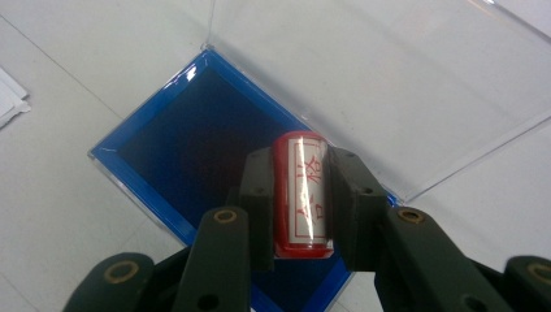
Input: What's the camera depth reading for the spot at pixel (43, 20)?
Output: 18 cm
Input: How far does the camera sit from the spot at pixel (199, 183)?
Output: 14 cm
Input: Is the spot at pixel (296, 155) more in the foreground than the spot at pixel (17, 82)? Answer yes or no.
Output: yes
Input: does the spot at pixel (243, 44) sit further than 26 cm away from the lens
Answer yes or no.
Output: no
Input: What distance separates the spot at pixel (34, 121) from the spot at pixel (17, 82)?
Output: 3 cm
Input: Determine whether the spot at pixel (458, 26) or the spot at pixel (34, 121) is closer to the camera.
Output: the spot at pixel (34, 121)
